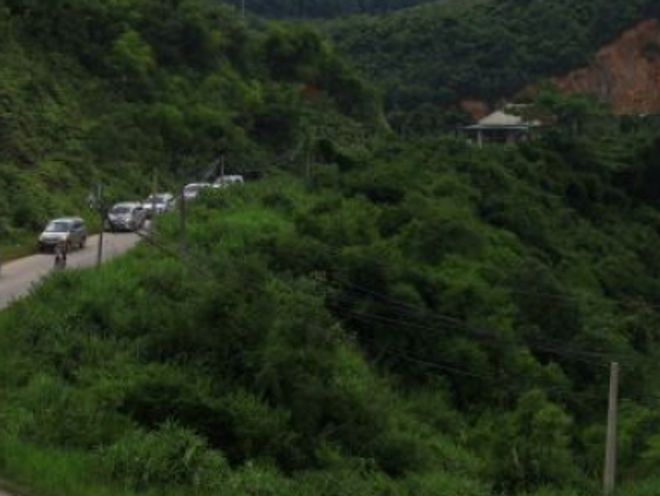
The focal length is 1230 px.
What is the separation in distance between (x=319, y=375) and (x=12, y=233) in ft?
108

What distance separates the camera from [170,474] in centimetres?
2486

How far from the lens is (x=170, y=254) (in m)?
45.9

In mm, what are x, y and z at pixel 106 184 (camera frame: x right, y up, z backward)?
(-14030, 3986, -76647)

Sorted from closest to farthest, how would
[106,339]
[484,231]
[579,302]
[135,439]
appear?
[135,439] < [106,339] < [579,302] < [484,231]

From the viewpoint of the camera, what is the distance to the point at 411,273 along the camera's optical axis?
51.3m

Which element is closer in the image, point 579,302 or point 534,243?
point 579,302

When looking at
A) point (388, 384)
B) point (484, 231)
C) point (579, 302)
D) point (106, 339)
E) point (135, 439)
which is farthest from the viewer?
point (484, 231)

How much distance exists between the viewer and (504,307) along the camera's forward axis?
4981 centimetres

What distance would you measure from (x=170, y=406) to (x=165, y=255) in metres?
17.5

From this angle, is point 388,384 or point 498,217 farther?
point 498,217

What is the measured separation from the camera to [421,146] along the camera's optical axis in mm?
80963

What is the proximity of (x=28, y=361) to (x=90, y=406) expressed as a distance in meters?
6.37

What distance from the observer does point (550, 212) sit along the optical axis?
75.9m

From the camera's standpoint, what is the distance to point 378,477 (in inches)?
1136

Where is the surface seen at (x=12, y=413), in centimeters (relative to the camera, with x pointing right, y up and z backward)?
(-786, -409, -2982)

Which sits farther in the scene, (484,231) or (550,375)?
(484,231)

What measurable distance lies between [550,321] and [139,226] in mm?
23657

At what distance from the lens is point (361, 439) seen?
109 ft

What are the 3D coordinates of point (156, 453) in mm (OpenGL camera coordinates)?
(-3631, -4306, -25393)

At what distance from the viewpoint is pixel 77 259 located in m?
57.5

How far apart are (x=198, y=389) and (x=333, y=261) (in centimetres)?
1896

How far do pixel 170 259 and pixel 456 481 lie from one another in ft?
61.7
